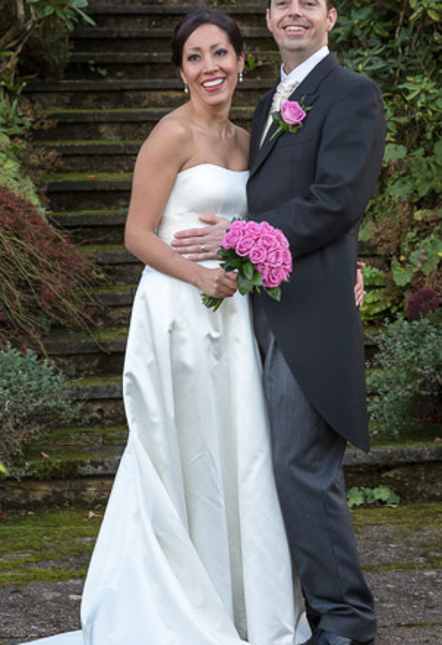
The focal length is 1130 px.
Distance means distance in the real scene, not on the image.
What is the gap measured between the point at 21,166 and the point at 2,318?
1.80 meters

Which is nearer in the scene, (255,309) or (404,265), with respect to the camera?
(255,309)

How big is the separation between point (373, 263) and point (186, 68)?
11.4 ft

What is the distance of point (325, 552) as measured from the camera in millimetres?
3256

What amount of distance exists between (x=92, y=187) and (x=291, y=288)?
3940mm

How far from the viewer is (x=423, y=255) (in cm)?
641

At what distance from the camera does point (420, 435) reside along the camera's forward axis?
5441 mm

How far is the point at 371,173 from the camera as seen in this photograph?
127 inches

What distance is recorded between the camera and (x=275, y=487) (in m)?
3.33

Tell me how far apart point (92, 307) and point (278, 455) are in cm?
297

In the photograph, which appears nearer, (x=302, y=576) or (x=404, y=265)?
(x=302, y=576)

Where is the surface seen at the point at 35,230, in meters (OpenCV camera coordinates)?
(-0.94, -0.47, 5.78)

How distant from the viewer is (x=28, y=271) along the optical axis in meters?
5.64

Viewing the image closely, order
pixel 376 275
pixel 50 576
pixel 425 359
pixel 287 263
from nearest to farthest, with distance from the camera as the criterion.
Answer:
pixel 287 263 → pixel 50 576 → pixel 425 359 → pixel 376 275

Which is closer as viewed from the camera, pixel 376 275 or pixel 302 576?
pixel 302 576

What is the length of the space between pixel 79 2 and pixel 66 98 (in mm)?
901

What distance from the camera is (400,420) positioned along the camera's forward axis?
5.41 meters

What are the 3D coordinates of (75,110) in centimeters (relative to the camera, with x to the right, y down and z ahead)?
(-100, -146, 780)

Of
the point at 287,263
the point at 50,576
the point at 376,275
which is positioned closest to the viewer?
the point at 287,263

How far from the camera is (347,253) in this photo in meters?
3.31

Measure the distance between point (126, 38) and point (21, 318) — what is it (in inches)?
147

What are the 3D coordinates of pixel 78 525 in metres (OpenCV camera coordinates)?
(-0.60, 0.85, 4.74)

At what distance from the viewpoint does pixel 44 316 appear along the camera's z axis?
19.2ft
